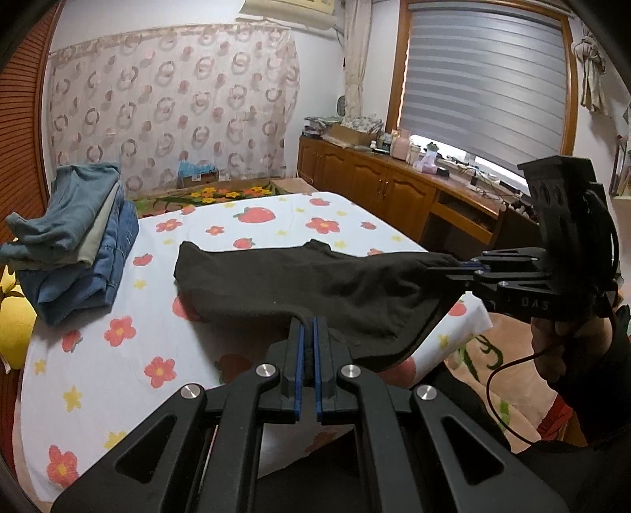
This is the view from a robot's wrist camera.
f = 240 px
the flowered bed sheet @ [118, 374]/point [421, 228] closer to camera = flowered bed sheet @ [118, 374]
